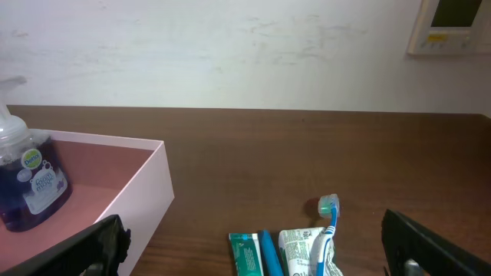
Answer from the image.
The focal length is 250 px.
> In the camera image, which way does the gripper travel when it goes straight from the white cap near (14, 131) over to the toothpaste tube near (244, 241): right or left?
Right
> If the two objects switched spots, which would shift left in the camera's view, the white cap near (14, 131) or the toothpaste tube?
The toothpaste tube
